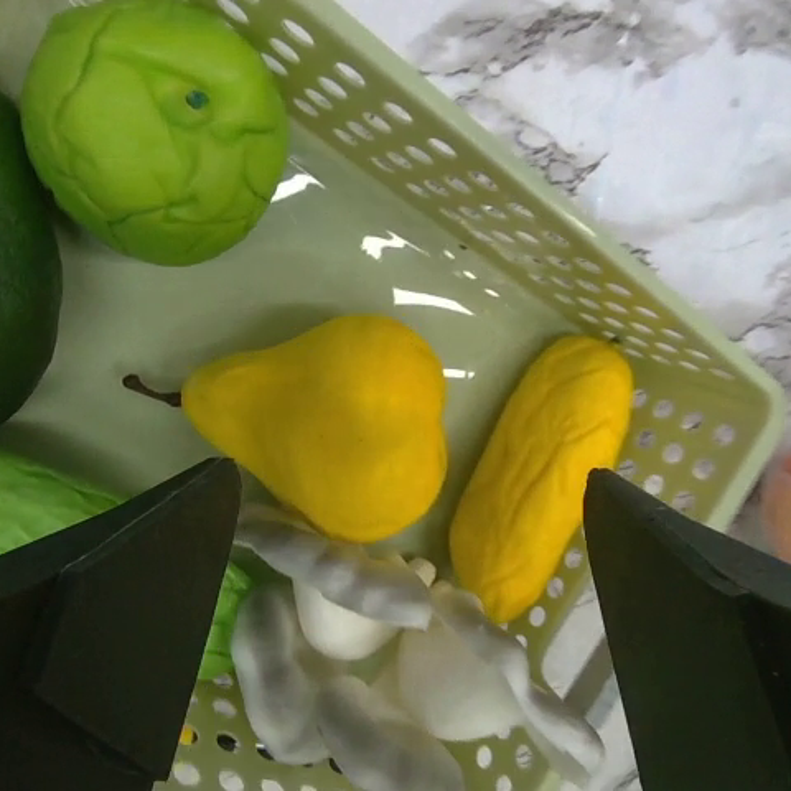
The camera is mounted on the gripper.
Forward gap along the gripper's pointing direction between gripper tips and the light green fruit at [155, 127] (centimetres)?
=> About 6.2 centimetres.
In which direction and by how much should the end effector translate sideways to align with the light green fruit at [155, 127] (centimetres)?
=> 5.7 centimetres to the left.
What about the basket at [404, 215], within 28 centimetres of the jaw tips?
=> Yep.
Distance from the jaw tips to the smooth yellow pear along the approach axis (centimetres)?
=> About 3.8 centimetres.
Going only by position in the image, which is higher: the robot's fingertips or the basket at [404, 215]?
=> The basket at [404, 215].
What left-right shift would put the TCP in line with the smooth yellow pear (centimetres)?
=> 2.3 centimetres to the left.
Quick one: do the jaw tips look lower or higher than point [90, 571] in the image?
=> Higher.
